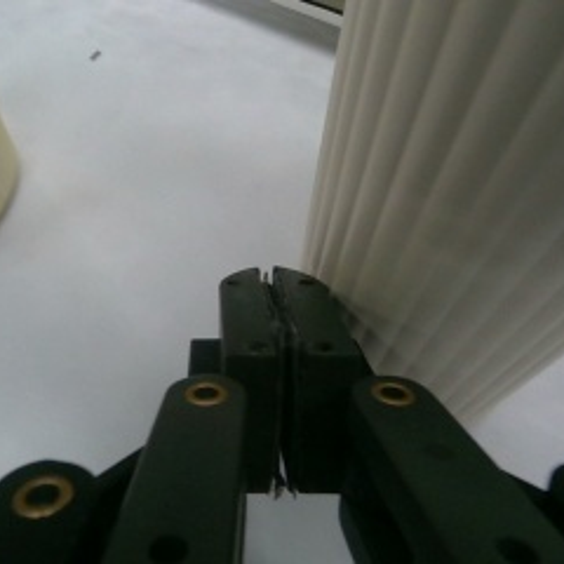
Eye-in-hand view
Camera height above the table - 12.6cm
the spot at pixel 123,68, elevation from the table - 0.0cm
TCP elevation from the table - 2.6cm
